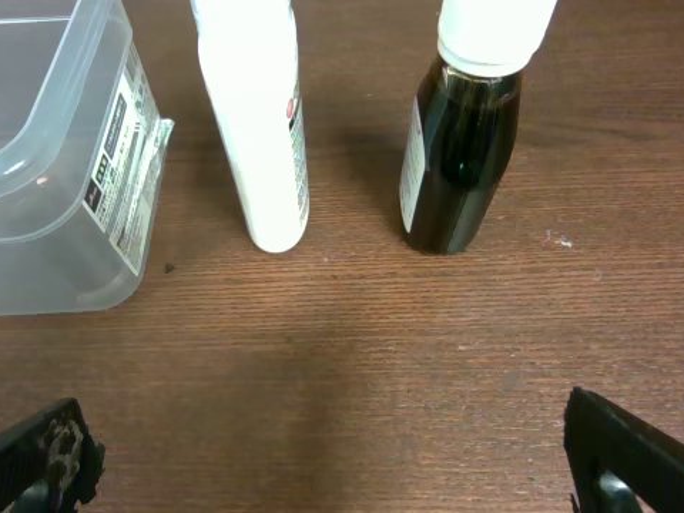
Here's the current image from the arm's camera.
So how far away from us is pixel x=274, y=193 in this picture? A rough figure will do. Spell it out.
seven inches

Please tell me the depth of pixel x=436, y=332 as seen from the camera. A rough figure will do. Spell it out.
eight inches

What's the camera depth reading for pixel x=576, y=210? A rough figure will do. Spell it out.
nine inches

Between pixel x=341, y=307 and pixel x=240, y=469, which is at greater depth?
pixel x=341, y=307

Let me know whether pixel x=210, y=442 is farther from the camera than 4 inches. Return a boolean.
true

